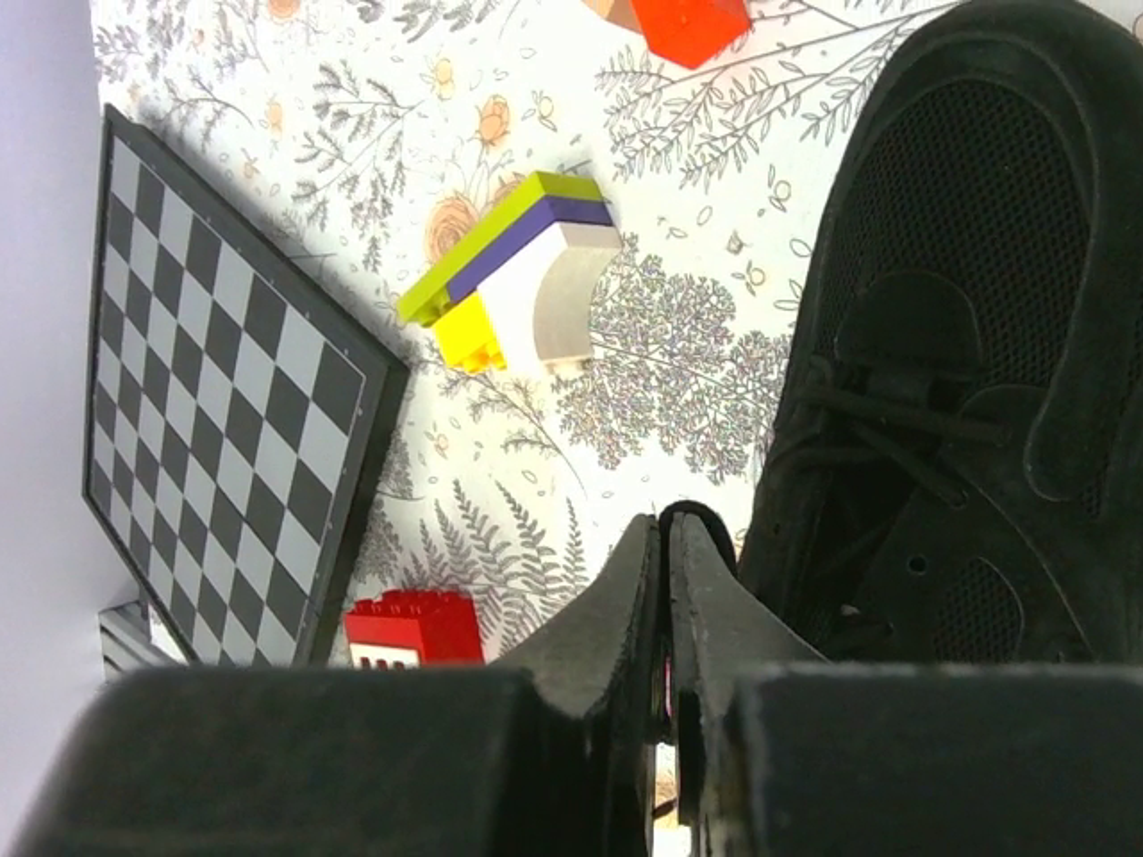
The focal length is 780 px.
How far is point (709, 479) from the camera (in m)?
0.283
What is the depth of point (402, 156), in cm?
35.5
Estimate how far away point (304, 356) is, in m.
0.388
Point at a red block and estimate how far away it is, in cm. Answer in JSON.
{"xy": [409, 629], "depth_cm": 35.2}
